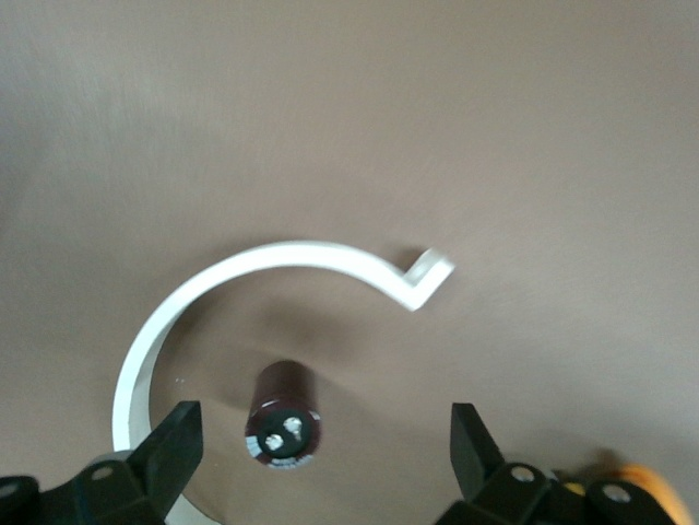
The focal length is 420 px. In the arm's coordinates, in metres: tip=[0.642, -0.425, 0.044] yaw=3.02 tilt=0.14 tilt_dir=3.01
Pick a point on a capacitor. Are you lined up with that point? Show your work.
Capacitor: at (282, 419)
Going straight down, the gripper lands at: (326, 426)
Error right in the image ≈ -0.017 m
Error up in the image ≈ 0.005 m
Image right, in the arm's axes = (cos(yaw), sin(yaw)) = (cos(3.02), sin(3.02)) = (-0.993, 0.121)
Image up, in the arm's axes = (-sin(yaw), cos(yaw)) = (-0.121, -0.993)
Move = error right · image right + error up · image up = -0.017 · (-0.993, 0.121) + 0.005 · (-0.121, -0.993) = (0.016, -0.007) m
Target = tip + move = (0.642, -0.425) + (0.016, -0.007) = (0.658, -0.432) m
Distance to move = √(0.016² + (-0.007)²) = 0.017 m
Lined up (within 0.02 m)? 0.017 < 0.02, so yes
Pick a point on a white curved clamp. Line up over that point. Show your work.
White curved clamp: at (273, 264)
Going straight down, the gripper lands at: (326, 426)
Error right in the image ≈ -0.020 m
Error up in the image ≈ 0.062 m
Image right, in the arm's axes = (cos(yaw), sin(yaw)) = (cos(3.02), sin(3.02)) = (-0.993, 0.121)
Image up, in the arm's axes = (-sin(yaw), cos(yaw)) = (-0.121, -0.993)
Move = error right · image right + error up · image up = -0.020 · (-0.993, 0.121) + 0.062 · (-0.121, -0.993) = (0.012, -0.064) m
Target = tip + move = (0.642, -0.425) + (0.012, -0.064) = (0.654, -0.489) m
Distance to move = √(0.012² + (-0.064)²) = 0.065 m
Lined up before moving (within 0.02 m)? 0.065 ≥ 0.02, so no
